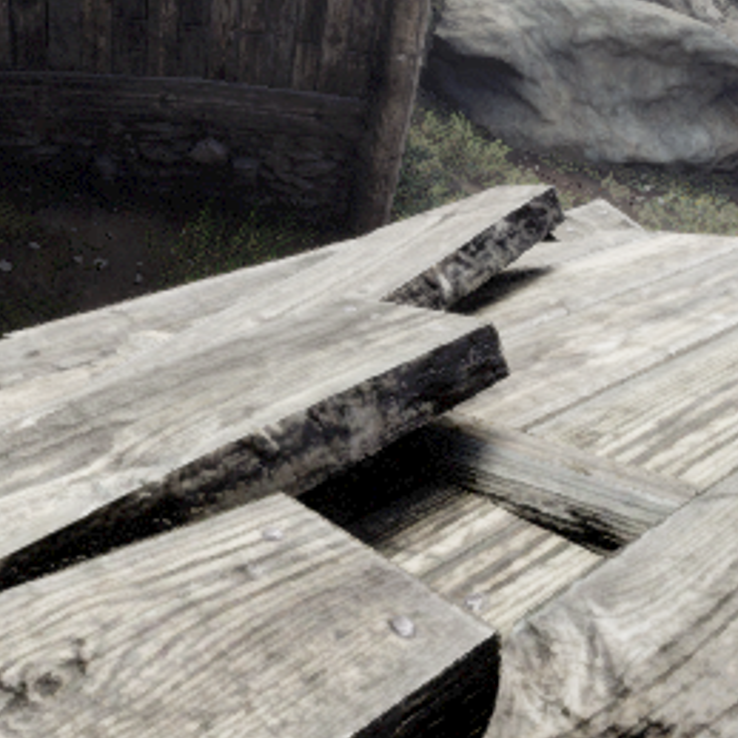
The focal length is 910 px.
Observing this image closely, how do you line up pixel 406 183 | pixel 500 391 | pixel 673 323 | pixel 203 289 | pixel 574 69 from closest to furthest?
pixel 500 391 < pixel 673 323 < pixel 203 289 < pixel 406 183 < pixel 574 69

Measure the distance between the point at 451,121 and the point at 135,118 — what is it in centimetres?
501

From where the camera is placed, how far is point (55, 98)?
25.4ft

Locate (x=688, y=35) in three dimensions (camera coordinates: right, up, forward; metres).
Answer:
(5.21, 5.42, 14.21)

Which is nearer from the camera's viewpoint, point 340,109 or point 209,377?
point 209,377

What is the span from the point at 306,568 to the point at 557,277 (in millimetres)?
1961

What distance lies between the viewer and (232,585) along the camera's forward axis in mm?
1065

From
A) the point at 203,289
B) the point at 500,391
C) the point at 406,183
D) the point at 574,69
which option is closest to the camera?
the point at 500,391

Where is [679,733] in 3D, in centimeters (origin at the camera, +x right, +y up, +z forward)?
(27, -32, 77)

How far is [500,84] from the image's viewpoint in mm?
13055

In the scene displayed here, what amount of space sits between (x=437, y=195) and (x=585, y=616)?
9797 millimetres

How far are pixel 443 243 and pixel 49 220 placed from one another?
6.09 meters

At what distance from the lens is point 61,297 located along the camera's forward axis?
7.66 m

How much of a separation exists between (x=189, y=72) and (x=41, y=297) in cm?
224

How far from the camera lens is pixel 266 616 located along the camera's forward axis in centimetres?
100

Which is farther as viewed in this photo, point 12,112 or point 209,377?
point 12,112

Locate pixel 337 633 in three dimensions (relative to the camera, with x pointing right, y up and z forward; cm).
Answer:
(-3, -28, 97)

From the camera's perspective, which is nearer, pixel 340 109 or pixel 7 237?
pixel 7 237

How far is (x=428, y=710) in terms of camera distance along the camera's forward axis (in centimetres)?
90

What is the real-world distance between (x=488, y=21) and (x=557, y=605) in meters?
13.0

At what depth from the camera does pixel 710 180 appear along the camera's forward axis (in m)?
14.8

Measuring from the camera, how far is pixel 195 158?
836cm

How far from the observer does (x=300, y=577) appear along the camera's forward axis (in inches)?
42.1
